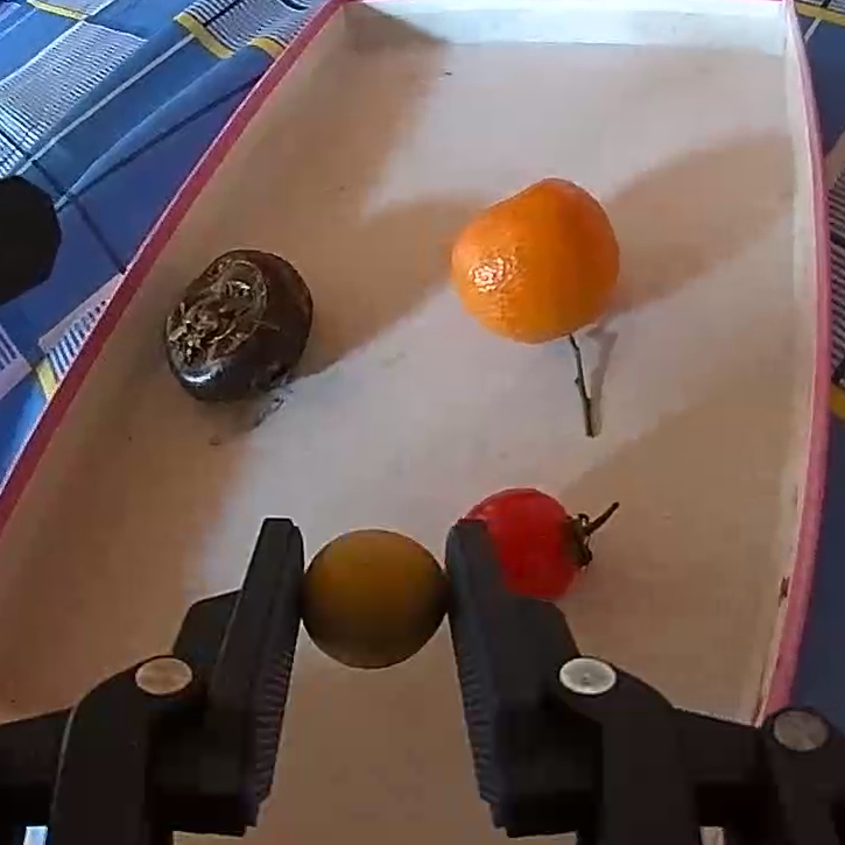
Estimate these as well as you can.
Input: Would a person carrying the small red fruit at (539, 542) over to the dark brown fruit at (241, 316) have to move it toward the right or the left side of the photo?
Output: left
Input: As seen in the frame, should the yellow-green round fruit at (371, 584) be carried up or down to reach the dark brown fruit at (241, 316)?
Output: up
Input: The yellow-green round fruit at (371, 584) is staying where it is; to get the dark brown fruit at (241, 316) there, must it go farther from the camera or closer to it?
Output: closer
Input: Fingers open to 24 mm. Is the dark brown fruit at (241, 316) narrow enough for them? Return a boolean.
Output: false
